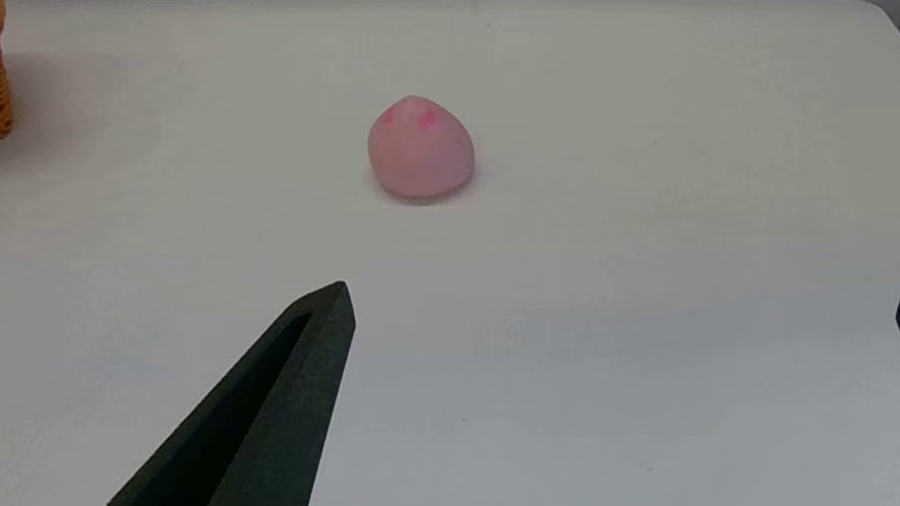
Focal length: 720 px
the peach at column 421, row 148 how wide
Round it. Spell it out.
Six centimetres

